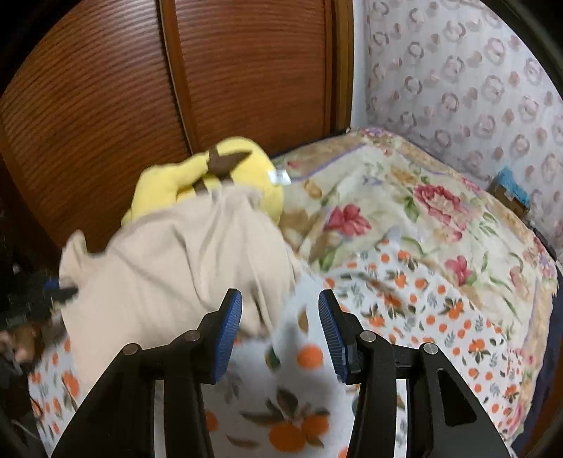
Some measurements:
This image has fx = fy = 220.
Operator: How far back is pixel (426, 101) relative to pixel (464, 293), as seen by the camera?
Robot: About 673 mm.
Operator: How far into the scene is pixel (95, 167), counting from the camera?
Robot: About 475 mm.
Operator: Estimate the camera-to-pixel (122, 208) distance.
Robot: About 619 mm.
